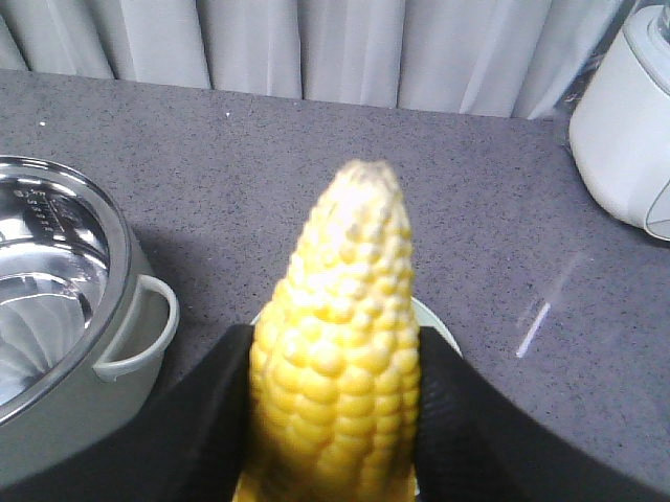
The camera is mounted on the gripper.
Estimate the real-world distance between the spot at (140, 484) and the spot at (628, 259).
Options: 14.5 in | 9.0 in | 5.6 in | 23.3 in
23.3 in
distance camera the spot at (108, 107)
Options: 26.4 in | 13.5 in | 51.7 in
26.4 in
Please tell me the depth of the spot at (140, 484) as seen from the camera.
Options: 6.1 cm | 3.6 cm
6.1 cm
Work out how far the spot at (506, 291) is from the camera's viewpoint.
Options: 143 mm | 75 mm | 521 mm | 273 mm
521 mm
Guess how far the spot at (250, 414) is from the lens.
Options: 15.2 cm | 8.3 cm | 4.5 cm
8.3 cm
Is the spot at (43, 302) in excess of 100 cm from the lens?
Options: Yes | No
No
